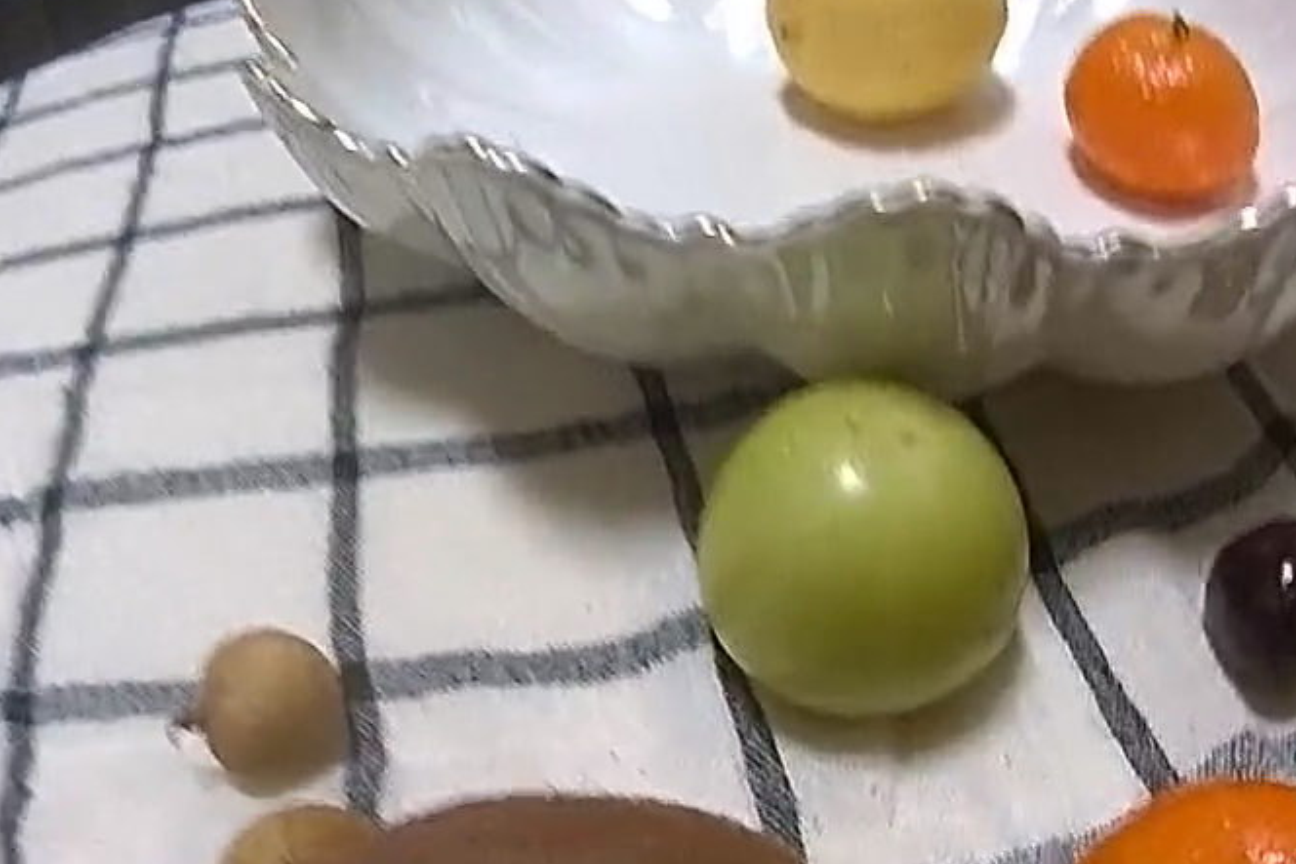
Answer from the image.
1. If a spotlight sweeping sideways lit the green apple first and then the orange seen at 1160,110, which way was it moving, right or left?
right
2. From the camera's view, would pushing the orange seen at 1160,110 on its left side make it slide toward the lemon?
no
3. The lemon gets reached by a sideways scan starting at the image centre if the scan goes which way, right or left?
right
4. Leaving out the nearer of the lemon and the green apple to the camera, is the green apple the one left?
no
5. Say someone nudges the green apple straight toward the middle of the picture. Would it slide right or left?
left
6. Under the rule 'ignore the green apple unless it is the farther of it and the orange seen at 1160,110 from the lens', is the green apple ignored?
yes
